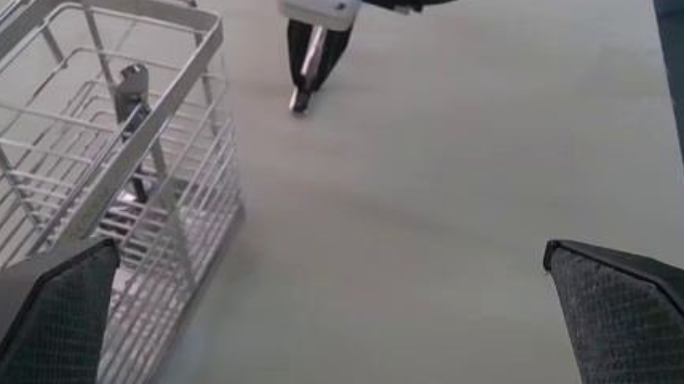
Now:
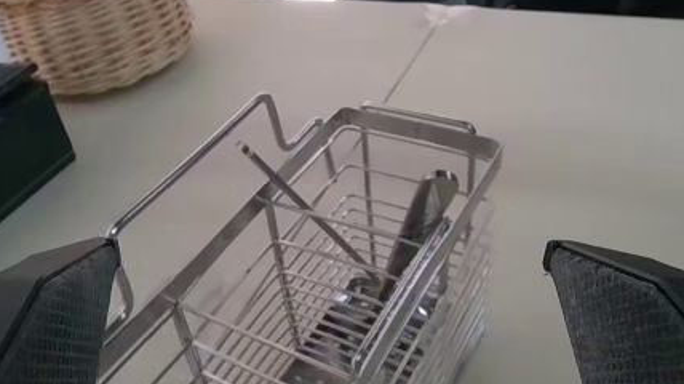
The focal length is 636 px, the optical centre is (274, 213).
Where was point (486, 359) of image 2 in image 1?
[251, 238]
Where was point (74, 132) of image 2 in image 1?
out of view
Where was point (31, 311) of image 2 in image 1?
on the gripper
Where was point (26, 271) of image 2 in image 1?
on the gripper
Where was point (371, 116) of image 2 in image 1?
out of view
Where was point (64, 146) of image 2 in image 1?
out of view
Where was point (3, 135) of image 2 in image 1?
out of view
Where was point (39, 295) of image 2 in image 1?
on the gripper
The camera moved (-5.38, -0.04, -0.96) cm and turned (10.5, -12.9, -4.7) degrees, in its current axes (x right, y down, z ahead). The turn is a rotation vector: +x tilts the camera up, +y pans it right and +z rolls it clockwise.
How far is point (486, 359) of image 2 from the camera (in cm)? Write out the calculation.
In image 1: (251, 238)
Lens distortion: small
With the camera's turn undone = (251, 238) rotated by (-10.5, 12.9, 4.7) degrees = (390, 363)
Parallax in x = 390 - 486 = -96 px
Pixels from centre = 390 - 274 = 116 px
Depth = (focal length * move right - pixels from centre * move ahead) / parallax = (636 * (-5.38) - 116 * (-0.96)) / (-96) = (-3421.68 - (-111.36)) / (-96) = -3310.32 / (-96) = 34.5 cm
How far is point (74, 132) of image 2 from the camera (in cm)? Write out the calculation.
In image 1: out of view, so can't triangulate
Estimated depth ~ 59.3 cm
